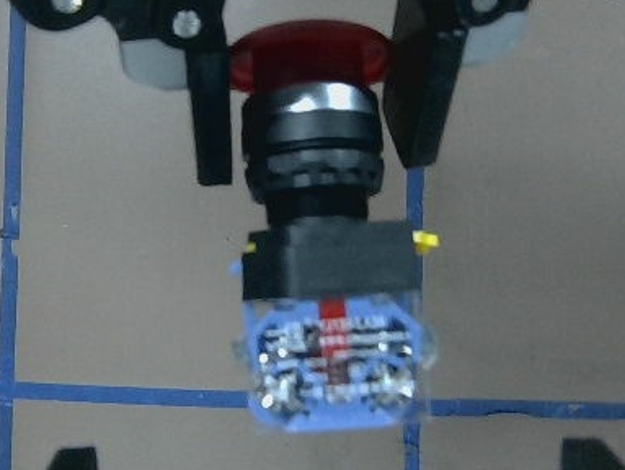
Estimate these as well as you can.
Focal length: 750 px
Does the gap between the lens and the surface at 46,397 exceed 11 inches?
Yes
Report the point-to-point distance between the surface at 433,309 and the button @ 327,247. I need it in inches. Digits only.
11.9
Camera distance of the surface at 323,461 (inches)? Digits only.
17.5
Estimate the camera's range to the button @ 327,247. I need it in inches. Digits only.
5.9
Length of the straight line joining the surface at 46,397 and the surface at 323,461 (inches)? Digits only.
6.5
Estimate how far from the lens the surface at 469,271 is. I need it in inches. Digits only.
17.4
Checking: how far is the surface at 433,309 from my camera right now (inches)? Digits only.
17.5
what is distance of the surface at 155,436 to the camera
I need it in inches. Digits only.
17.5
